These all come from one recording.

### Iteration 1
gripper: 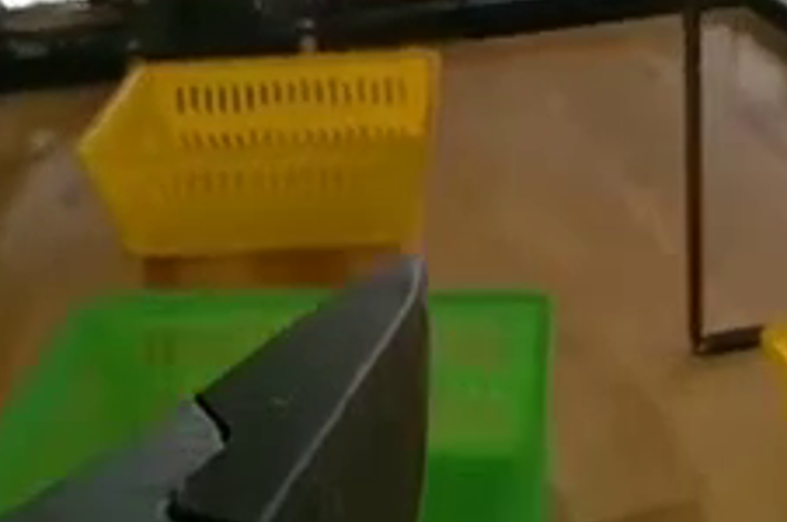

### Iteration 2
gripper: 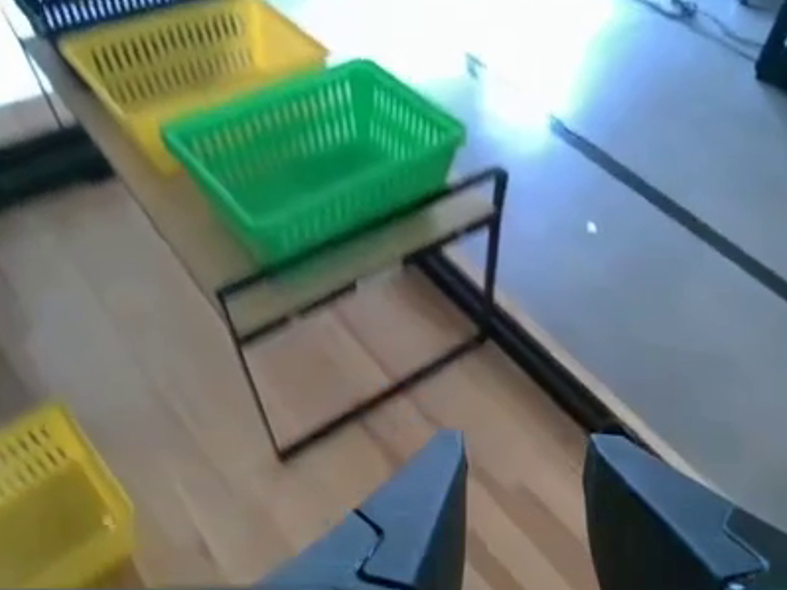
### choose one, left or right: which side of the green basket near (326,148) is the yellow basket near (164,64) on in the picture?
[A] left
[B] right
A

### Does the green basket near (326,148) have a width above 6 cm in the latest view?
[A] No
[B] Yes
B

